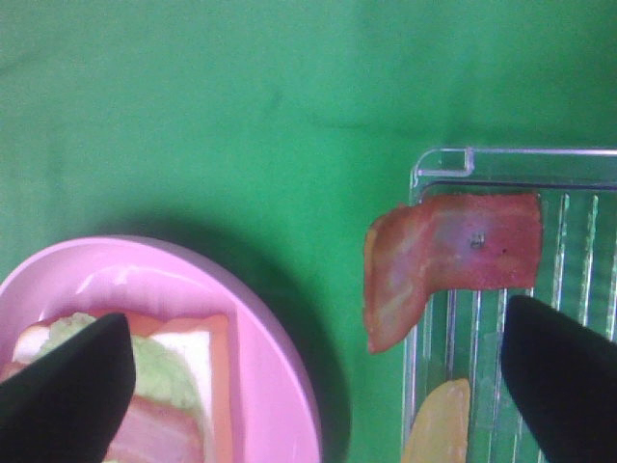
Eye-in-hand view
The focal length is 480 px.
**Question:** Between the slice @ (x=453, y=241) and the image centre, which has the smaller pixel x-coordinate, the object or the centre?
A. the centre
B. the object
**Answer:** A

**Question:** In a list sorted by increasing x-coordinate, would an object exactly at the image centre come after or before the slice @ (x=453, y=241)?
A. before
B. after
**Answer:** A

